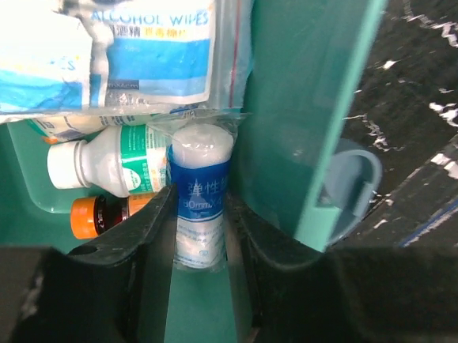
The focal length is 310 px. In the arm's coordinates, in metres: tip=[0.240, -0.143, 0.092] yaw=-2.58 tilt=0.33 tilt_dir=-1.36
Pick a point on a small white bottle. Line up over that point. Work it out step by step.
Small white bottle: at (123, 161)
Going straight down, the gripper lands at: (199, 194)
Gap right in the image: about -0.039 m
Gap up in the image: about 0.001 m
Image right, in the arm's axes = (cos(yaw), sin(yaw)) = (cos(-2.58), sin(-2.58)) = (-0.846, -0.533)
Image up, in the arm's axes = (-sin(yaw), cos(yaw)) = (0.533, -0.846)
Move = gap right * image right + gap up * image up = -0.039 * (-0.846, -0.533) + 0.001 * (0.533, -0.846) = (0.034, 0.020) m
Target = tip + move = (0.240, -0.143) + (0.034, 0.020) = (0.274, -0.123) m
Length of the move = sqrt(0.034^2 + 0.020^2) = 0.039 m
Lined up before the move (within 0.02 m)? 0.039 >= 0.02, so no
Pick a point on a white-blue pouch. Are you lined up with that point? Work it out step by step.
White-blue pouch: at (23, 58)
Going straight down, the gripper lands at: (199, 194)
Gap right in the image: about -0.057 m
Gap up in the image: about 0.069 m
Image right, in the arm's axes = (cos(yaw), sin(yaw)) = (cos(-2.58), sin(-2.58)) = (-0.846, -0.533)
Image up, in the arm's axes = (-sin(yaw), cos(yaw)) = (0.533, -0.846)
Move = gap right * image right + gap up * image up = -0.057 * (-0.846, -0.533) + 0.069 * (0.533, -0.846) = (0.085, -0.028) m
Target = tip + move = (0.240, -0.143) + (0.085, -0.028) = (0.325, -0.171) m
Length of the move = sqrt(0.085^2 + (-0.028)^2) = 0.089 m
Lined up (within 0.02 m)? 0.089 >= 0.02, so no
